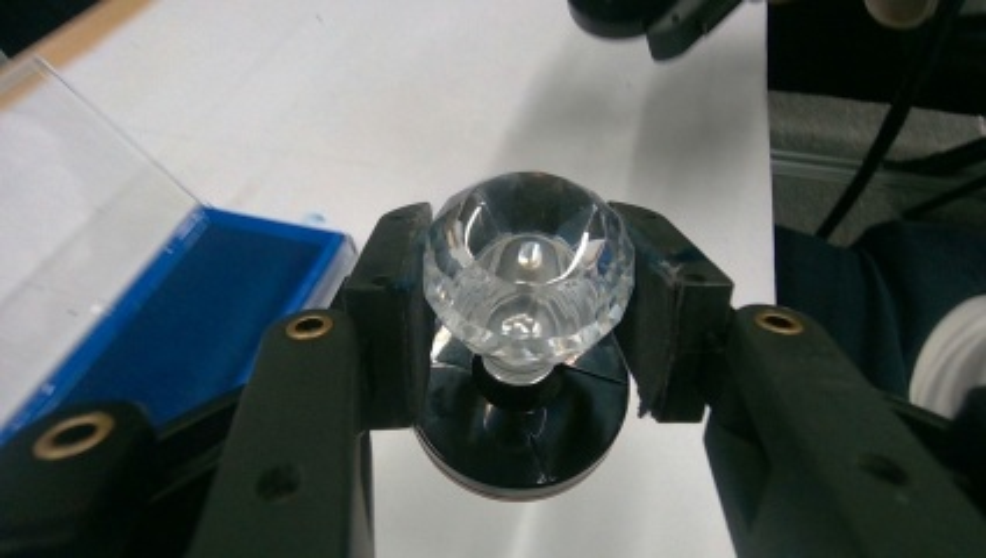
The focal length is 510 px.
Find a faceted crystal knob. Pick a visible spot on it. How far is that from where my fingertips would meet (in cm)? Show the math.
Where the fingertips would meet: pixel (516, 257), depth ≈ 10.8 cm
Faceted crystal knob: pixel (529, 249), depth ≈ 8.6 cm
Ahead = object depth − fingertip depth = 8.6 − 10.8 = -2.2 cm
Right of the fingertips ≈ 0.1 cm
Down from the fingertips ≈ 0.0 cm
Distance = √(ahead² + right² + down²) = √((-2.2)² + 0.1² + 0.0²) = 2.2 cm
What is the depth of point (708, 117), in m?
0.297
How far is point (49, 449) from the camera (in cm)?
5.5
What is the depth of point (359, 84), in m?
0.340
